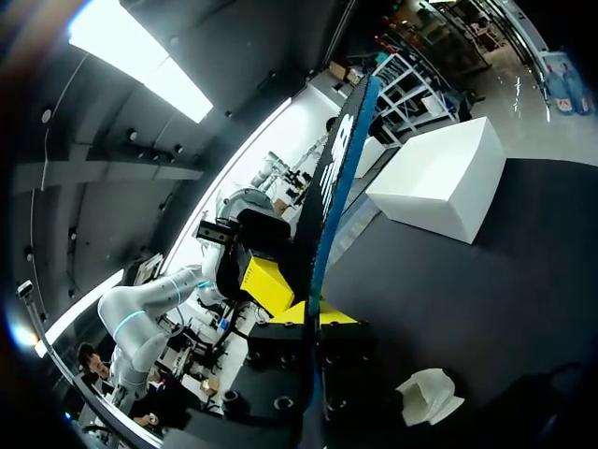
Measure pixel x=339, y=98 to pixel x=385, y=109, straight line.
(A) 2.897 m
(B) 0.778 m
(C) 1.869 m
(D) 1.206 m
(D) 1.206 m
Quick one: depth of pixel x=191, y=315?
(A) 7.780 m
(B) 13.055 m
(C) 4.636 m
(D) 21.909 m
(C) 4.636 m
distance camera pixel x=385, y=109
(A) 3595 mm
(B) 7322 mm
(A) 3595 mm
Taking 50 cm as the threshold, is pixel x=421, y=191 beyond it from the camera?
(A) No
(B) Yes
(A) No
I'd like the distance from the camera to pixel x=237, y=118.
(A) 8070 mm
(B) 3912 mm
(B) 3912 mm
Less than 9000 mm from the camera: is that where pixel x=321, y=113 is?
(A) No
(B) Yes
(B) Yes
